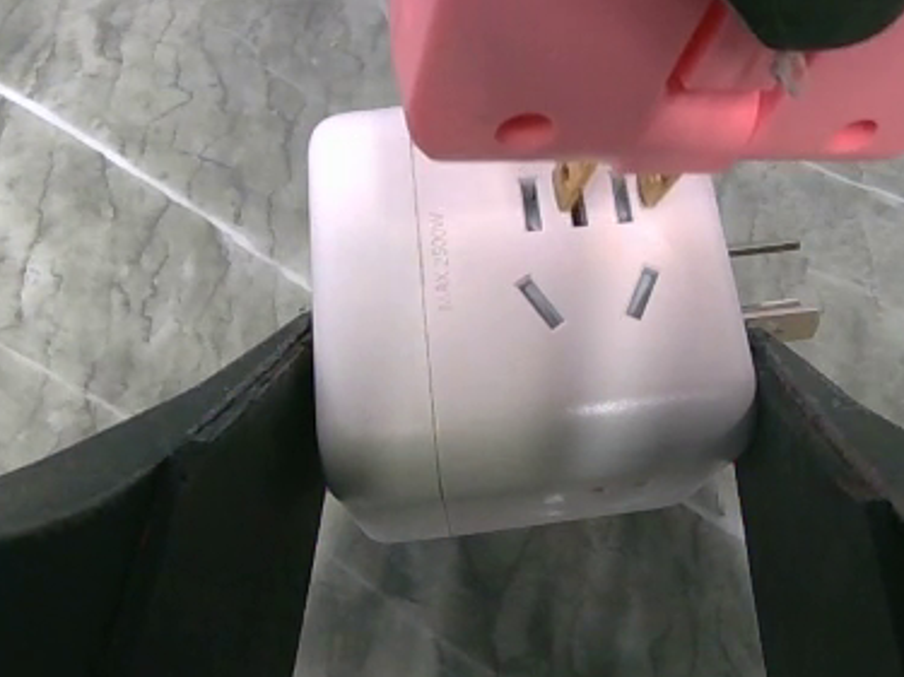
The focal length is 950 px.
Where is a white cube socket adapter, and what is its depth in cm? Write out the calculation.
Location: (531, 365)
Edge pixels: (315, 330), (736, 298)
Apparent size = √((736 - 315)² + (330 - 298)²) = 422 px
Actual size ≈ 5.5 cm
Distance = focal length × actual size / apparent size = 950 × 5.5 / 422 = 12.4 cm
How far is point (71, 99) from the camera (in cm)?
20.4
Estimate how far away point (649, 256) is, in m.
0.128
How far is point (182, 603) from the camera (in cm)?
8.8
